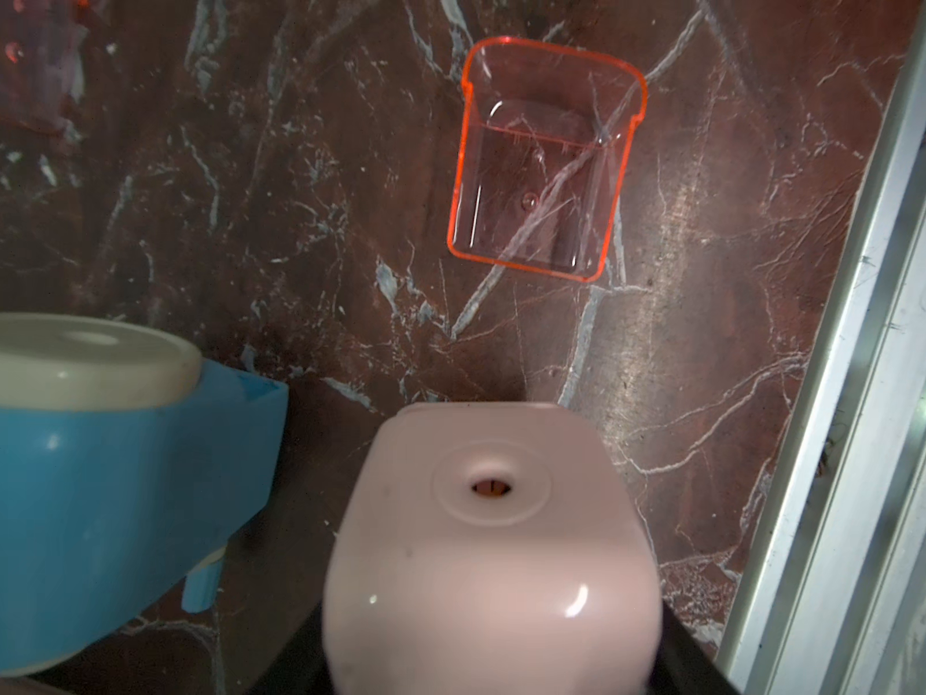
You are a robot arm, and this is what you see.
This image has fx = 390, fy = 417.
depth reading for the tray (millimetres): 150
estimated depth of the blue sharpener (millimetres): 85
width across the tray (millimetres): 64
